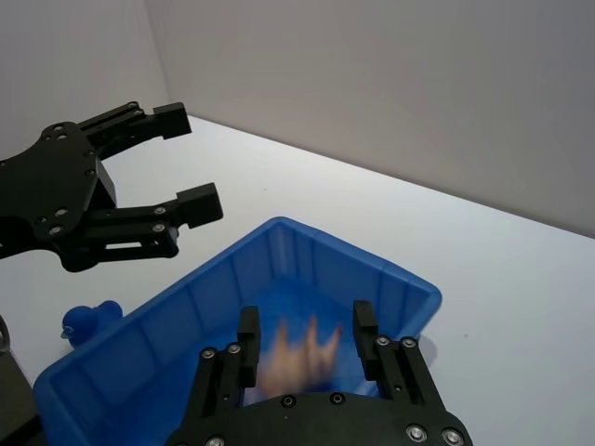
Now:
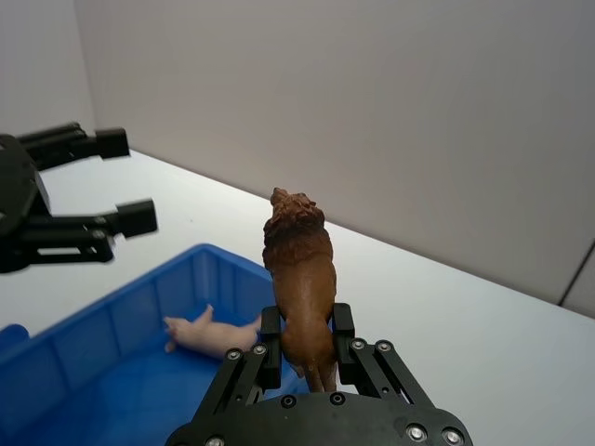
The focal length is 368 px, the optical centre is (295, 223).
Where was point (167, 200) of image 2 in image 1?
[241, 170]
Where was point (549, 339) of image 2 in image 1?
out of view
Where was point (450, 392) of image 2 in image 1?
[573, 382]
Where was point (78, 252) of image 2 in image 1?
[142, 246]
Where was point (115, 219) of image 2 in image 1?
[175, 208]
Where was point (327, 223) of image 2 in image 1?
[411, 183]
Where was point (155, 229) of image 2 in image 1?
[221, 217]
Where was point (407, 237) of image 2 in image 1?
[508, 195]
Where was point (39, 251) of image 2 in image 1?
[106, 246]
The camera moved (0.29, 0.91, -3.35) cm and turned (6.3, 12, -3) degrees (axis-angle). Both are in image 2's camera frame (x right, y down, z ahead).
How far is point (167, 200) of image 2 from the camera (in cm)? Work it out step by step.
Same point in image 1: (241, 170)
Lens distortion: small
Corrected for the turn = (241, 170) rotated by (-6.3, -12, 3) degrees = (161, 204)
Parallax in x = 161 - 167 = -6 px, too small to triangulate
Estimated depth ≈ 62.2 cm
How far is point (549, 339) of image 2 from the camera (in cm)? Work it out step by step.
Same point in image 1: out of view, so can't triangulate
Estimated depth ≈ 41.2 cm
